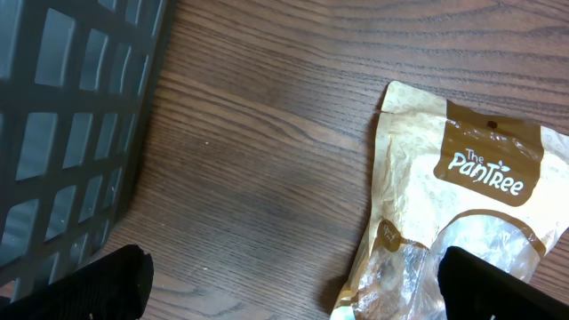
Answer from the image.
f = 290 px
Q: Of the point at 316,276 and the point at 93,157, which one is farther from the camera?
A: It's the point at 316,276.
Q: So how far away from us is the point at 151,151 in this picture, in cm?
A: Close to 23.1 cm.
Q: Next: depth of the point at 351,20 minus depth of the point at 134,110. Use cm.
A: Looks like 3.1 cm.
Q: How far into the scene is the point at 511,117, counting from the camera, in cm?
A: The point at 511,117 sits about 21.4 cm away.
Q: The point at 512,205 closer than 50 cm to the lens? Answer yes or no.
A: yes
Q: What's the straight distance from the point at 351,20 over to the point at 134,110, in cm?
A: Best guess: 16.3 cm.
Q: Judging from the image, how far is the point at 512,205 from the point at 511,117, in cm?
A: The distance is about 6.6 cm.
